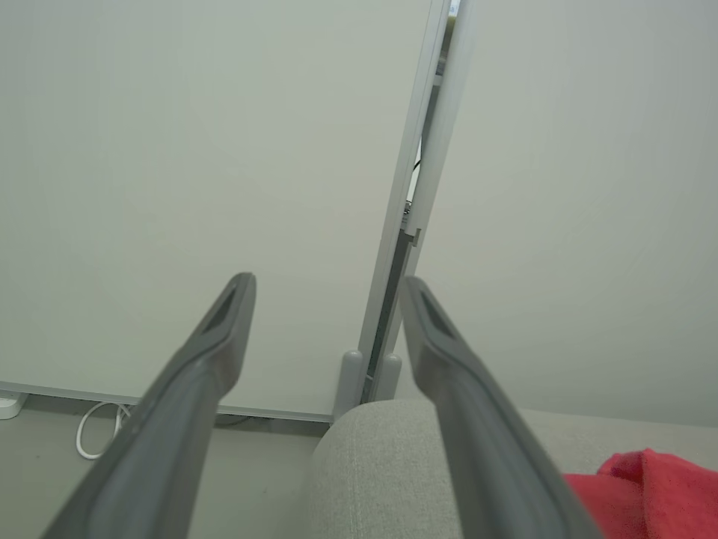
[INFO] which farther the surface at (342,515) vs the surface at (415,38): the surface at (415,38)
[INFO] distance from camera to the surface at (94,69): 51 cm
[INFO] the surface at (152,89) camera range: 53 cm
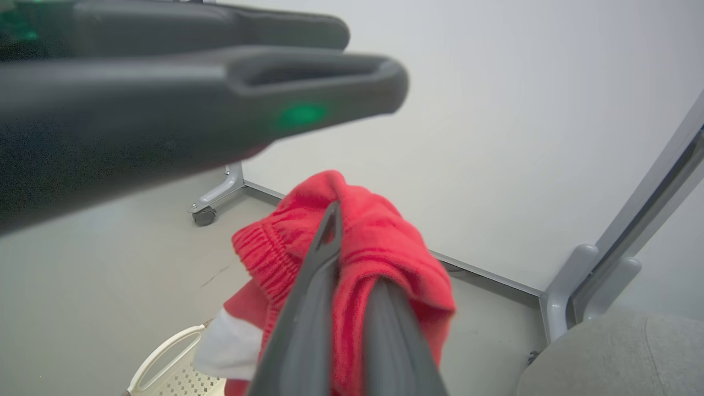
[INFO] which farther the surface at (524,265) vs the surface at (524,64): the surface at (524,265)
[INFO] distance from camera to the surface at (485,82): 49 cm
[INFO] the surface at (522,51) camera range: 44 cm
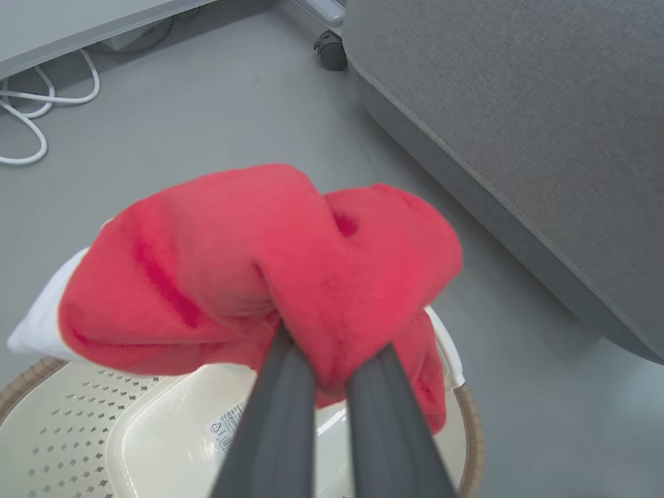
[INFO] which farther the surface at (626,439) vs the surface at (621,320): the surface at (626,439)
[INFO] distance from camera to the surface at (647,327): 30 cm
[INFO] the surface at (435,56) camera range: 32 cm
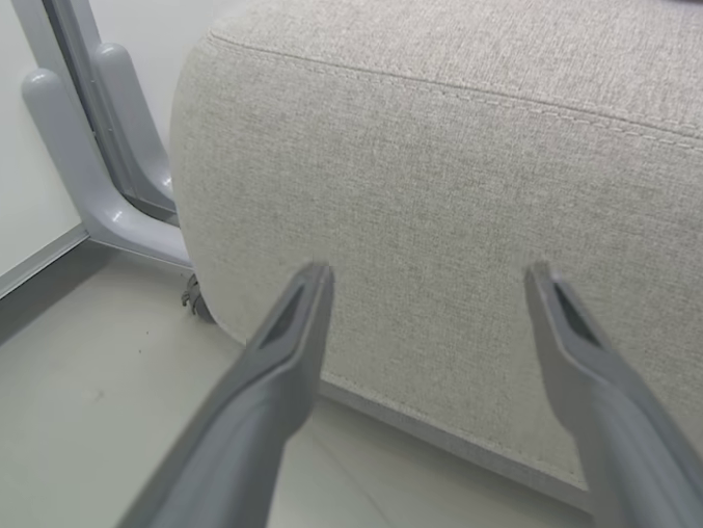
[INFO] which farther the surface at (168,365) vs the surface at (317,38): the surface at (168,365)
[INFO] distance from camera to the surface at (232,172): 30 cm
[INFO] the surface at (427,214) camera range: 24 cm
